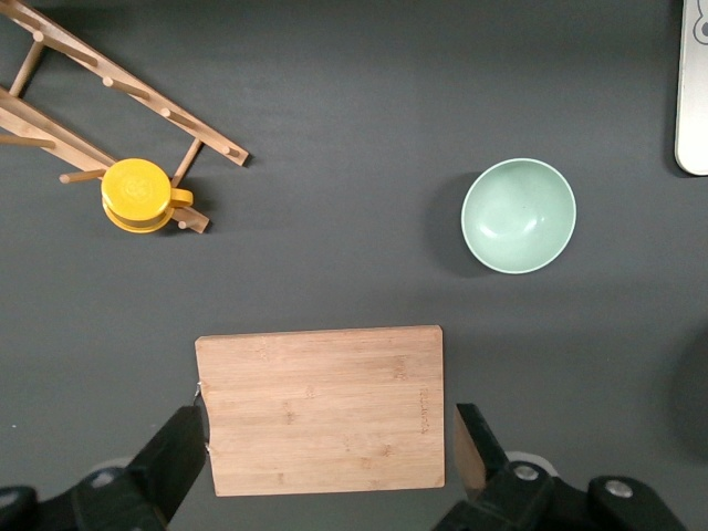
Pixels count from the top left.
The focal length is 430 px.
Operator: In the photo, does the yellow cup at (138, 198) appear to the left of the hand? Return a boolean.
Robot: True
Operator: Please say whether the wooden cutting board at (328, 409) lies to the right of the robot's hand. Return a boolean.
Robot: False
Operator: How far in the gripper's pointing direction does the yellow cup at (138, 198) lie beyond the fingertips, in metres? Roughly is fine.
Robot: 0.29 m.
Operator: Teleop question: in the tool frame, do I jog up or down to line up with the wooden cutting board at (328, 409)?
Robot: Down.
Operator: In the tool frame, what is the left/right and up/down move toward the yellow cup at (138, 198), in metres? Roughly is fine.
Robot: Left 0.22 m / up 0.11 m.
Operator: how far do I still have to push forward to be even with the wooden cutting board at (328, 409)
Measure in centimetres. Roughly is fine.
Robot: 41 cm.
